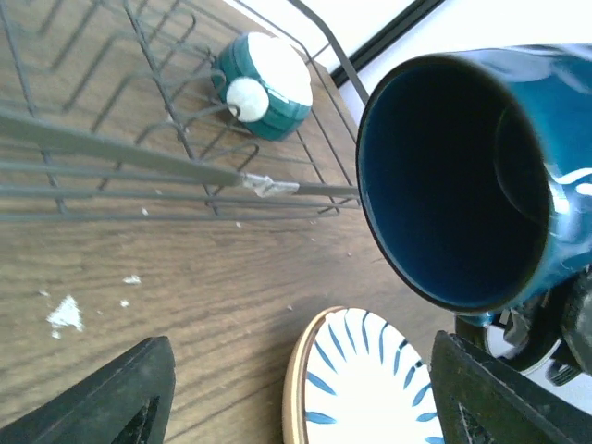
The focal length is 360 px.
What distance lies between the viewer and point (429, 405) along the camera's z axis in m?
0.35

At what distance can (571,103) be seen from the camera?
0.299ft

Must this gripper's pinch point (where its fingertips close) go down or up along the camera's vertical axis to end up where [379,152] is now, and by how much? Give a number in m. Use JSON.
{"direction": "up", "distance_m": 0.066}

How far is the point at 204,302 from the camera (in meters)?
0.26

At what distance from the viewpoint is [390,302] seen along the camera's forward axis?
47.7 centimetres

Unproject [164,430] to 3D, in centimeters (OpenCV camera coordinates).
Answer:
(-3.4, 5.1, 8.9)

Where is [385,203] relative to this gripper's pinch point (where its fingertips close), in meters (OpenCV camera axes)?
(0.037, -0.045, 0.066)

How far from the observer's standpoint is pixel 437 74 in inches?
4.72

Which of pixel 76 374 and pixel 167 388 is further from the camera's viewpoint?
pixel 76 374

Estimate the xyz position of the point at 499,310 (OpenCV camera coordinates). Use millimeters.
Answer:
(62, 26, 111)

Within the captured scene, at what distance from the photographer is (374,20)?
0.73m

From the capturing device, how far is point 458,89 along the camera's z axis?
0.14 m

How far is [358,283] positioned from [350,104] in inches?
20.99

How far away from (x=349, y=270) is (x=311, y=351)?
0.18m

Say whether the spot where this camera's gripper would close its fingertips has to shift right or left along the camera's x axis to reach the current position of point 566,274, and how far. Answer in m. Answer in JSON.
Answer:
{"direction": "right", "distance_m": 0.074}

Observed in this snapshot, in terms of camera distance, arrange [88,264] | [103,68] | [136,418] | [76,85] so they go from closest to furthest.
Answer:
[136,418]
[88,264]
[76,85]
[103,68]

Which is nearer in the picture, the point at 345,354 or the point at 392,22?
the point at 345,354

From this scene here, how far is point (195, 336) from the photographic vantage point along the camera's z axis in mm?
236

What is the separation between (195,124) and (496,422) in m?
0.34

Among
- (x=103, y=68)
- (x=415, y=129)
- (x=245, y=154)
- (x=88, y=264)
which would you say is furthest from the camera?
(x=245, y=154)

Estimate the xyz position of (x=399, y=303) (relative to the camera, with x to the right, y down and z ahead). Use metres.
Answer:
(0.135, 0.107, 0.491)

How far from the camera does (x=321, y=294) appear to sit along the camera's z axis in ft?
1.20

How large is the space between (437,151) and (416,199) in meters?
0.02

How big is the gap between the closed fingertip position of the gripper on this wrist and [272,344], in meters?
0.20

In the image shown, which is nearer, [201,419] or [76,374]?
[76,374]

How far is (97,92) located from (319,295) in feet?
0.85

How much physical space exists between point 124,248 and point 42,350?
74mm
